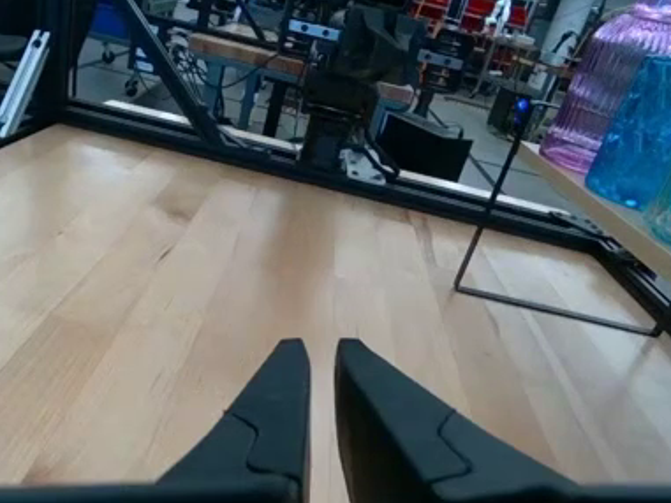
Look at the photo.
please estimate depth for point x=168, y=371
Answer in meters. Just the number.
0.333

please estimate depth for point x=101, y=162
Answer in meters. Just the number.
0.626

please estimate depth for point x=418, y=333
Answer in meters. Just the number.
0.465

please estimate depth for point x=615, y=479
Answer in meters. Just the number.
0.366

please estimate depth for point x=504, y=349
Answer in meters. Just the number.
0.480

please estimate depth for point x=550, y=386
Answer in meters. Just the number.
0.448

